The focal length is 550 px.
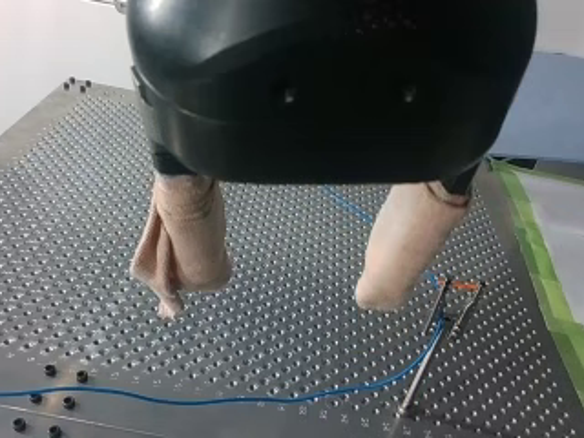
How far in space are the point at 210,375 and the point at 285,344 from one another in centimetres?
9.1

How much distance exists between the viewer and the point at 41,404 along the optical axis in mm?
471

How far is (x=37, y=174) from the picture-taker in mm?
763

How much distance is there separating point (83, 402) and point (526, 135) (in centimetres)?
96.7

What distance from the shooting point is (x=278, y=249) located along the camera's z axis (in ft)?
2.364

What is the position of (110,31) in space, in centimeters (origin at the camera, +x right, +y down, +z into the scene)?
(-47.7, -49.1, 145.7)

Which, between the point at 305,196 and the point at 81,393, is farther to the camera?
the point at 305,196

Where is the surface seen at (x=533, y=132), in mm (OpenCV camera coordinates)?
(481, -172, 1136)

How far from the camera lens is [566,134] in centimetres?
113.4

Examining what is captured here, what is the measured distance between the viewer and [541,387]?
600mm

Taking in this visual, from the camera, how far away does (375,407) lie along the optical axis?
21.10 inches

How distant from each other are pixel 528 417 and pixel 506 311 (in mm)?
162

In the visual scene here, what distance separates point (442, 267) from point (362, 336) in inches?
7.71

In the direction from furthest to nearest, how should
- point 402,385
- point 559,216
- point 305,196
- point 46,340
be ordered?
point 559,216 → point 305,196 → point 402,385 → point 46,340

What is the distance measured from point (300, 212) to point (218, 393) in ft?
1.134

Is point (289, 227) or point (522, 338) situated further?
point (289, 227)

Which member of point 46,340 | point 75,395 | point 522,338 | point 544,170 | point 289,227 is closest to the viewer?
point 75,395

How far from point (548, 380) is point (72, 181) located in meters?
0.646

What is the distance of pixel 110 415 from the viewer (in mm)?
475

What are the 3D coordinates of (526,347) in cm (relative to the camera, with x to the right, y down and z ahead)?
(27.0, 14.9, 64.9)

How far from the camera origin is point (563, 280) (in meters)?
0.781

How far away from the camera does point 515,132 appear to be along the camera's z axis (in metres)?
1.132

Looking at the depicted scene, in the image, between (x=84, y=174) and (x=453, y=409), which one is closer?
(x=453, y=409)
